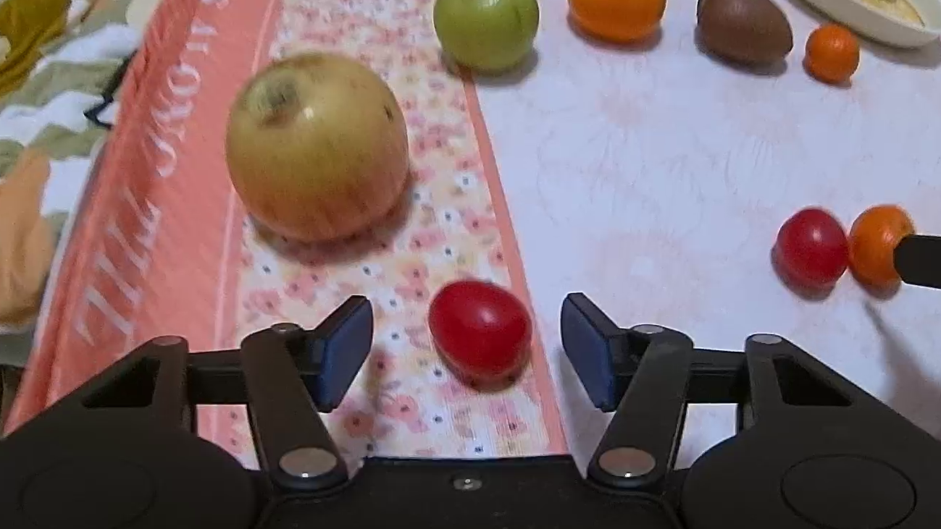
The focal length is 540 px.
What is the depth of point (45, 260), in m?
0.42
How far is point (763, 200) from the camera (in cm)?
22.0
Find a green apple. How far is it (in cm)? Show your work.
Pixel: (485, 11)
Endpoints: (434, 19), (538, 19)
Span in the image = 538 - 434 = 104 px
Actual span ≈ 5.1 cm
Distance = focal length · actual span / span in the image = 540 · 5.1 / 104 = 26.5 cm
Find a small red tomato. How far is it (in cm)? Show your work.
Pixel: (481, 328)
Endpoints: (430, 329), (531, 329)
Span in the image = 531 - 430 = 101 px
Actual span ≈ 3.1 cm
Distance = focal length · actual span / span in the image = 540 · 3.1 / 101 = 16.6 cm
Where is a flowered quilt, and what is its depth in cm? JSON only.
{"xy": [14, 191], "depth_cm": 45.1}
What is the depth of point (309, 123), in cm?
17.0
